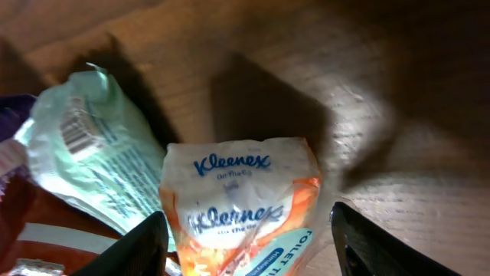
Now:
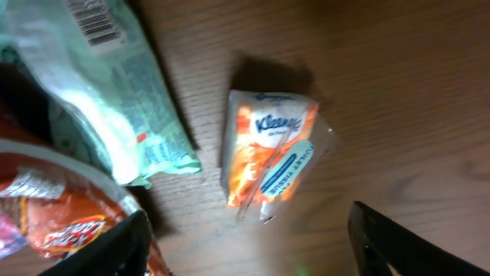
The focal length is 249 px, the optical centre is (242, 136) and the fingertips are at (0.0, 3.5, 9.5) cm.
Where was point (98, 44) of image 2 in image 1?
[77, 152]
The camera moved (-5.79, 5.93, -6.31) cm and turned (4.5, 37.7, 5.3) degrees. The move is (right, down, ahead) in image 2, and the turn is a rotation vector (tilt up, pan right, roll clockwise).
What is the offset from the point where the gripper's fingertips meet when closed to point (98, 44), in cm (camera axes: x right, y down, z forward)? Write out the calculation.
In image 1: (77, 152)
Lens distortion: small
Without the rotation = (77, 152) rotated by (-4.5, -37.7, -5.3) degrees = (-494, 271)
Shift in x = -494 - 98 = -592 px
Pixels from centre = -494 - 242 = -736 px
Depth = (focal length * move right - pixels from centre * move ahead) / shift = (249 * (-5.79) - (-736) * (-6.31)) / (-592) = (-1441.71 - 4644.16) / (-592) = -6085.87 / (-592) = 10.3 cm
Right of the camera = (x - centre x) * depth / focal length = (98 - 242) * 10.3 / 249 = -6.0 cm
Down from the camera = (y - centre y) * depth / focal length = (44 - 136) * 10.3 / 249 = -3.8 cm
From the fingertips = (right, down, depth) - fingertips = (-6.0, -3.8, 10.3) - (0.0, 3.5, 9.5) = (-6.0, -7.3, 0.8) cm
Between the fingers? no
